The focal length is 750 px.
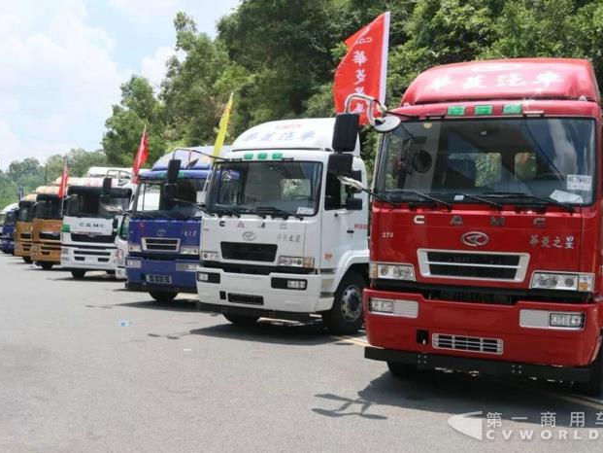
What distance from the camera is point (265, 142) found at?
11.0 metres

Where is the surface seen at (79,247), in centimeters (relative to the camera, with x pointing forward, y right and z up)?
(2082, -618, -58)

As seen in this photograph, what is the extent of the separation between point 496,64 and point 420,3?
1438 cm

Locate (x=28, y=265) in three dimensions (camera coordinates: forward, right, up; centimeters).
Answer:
(2919, -1062, -153)

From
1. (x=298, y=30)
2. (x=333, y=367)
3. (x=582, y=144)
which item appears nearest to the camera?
(x=582, y=144)

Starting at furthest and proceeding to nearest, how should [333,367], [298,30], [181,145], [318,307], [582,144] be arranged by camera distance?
1. [181,145]
2. [298,30]
3. [318,307]
4. [333,367]
5. [582,144]

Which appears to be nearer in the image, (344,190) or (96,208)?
(344,190)

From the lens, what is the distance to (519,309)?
20.8ft

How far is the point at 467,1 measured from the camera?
802 inches

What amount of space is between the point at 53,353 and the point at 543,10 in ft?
39.1

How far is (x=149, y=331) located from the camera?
35.4 feet

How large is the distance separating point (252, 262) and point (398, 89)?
34.3 feet

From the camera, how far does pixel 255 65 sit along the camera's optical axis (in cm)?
3193

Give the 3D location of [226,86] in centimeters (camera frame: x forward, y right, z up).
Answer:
(3749, -374, 703)

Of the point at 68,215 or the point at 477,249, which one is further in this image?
the point at 68,215

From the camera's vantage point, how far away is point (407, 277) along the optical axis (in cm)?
682

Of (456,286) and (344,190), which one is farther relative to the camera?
(344,190)

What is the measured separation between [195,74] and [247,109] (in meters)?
8.09

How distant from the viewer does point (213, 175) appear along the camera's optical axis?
35.9 feet

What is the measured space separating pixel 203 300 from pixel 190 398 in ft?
13.1

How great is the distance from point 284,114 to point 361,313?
17407 mm

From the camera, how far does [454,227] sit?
258 inches

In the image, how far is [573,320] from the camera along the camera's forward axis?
6198 mm
